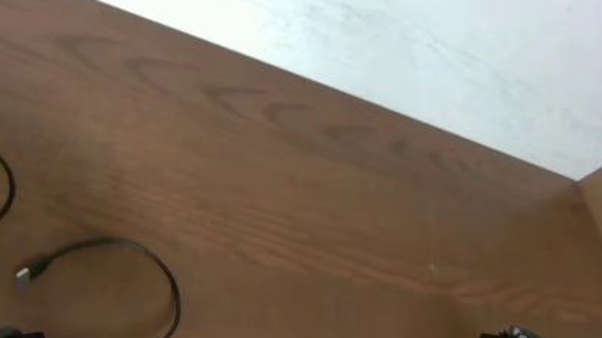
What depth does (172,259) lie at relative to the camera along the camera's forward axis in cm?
49.8

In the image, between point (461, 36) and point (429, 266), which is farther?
point (461, 36)

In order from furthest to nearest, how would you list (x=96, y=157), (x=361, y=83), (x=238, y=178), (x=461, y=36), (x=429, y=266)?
(x=361, y=83) > (x=461, y=36) > (x=429, y=266) > (x=238, y=178) > (x=96, y=157)

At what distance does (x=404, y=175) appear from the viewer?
79.7 cm

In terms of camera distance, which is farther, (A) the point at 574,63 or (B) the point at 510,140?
(B) the point at 510,140

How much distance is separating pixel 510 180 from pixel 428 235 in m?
0.32

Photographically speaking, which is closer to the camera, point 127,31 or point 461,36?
point 127,31

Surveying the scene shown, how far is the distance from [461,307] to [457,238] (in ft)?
0.40

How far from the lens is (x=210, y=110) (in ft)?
2.12

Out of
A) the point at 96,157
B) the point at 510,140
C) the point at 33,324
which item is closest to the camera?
the point at 33,324

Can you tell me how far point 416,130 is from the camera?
35.08 inches

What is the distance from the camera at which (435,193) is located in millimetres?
814

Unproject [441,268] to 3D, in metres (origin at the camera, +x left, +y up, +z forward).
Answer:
(-0.206, -0.147, 0.719)

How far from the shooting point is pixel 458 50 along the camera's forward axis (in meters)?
0.79

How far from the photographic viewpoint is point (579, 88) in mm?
884

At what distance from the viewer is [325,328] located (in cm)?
55.4

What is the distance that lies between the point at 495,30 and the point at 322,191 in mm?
371

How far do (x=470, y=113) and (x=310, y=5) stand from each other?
39.4cm

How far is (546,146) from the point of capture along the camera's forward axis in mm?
1013

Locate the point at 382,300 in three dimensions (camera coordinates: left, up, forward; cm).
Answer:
(-10.5, -17.1, 62.4)

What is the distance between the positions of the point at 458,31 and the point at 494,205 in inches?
12.83

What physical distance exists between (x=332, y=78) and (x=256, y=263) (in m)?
0.38

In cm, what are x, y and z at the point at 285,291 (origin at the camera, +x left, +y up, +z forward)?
(1.9, -14.3, 55.3)
